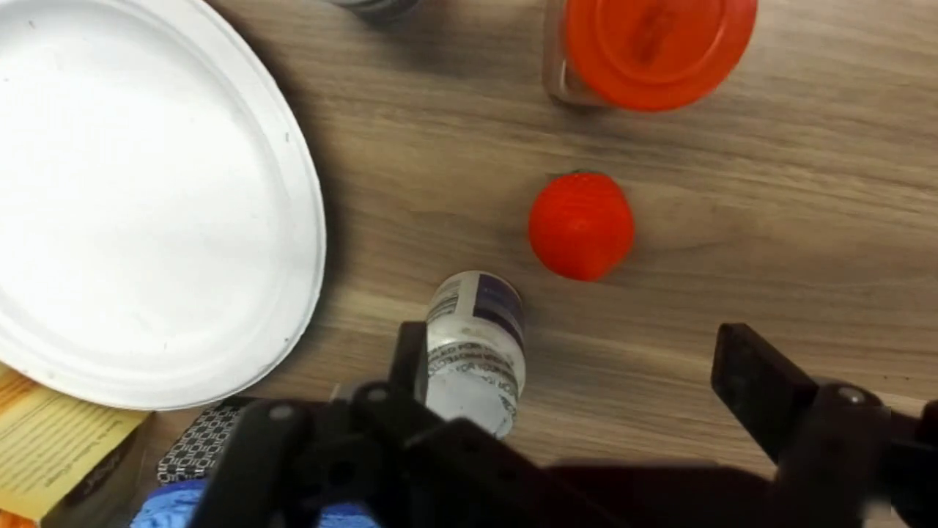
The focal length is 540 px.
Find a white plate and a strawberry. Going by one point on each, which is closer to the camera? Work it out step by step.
White plate: pixel (147, 213), depth: about 26.3 cm
Strawberry: pixel (581, 226), depth: about 20.6 cm
Depths: 20.6 < 26.3
Answer: strawberry
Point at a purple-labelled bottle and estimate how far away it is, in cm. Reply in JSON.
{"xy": [476, 347], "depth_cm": 19.4}
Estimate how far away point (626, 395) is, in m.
0.279
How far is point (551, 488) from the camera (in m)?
0.080
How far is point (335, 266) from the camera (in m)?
0.267
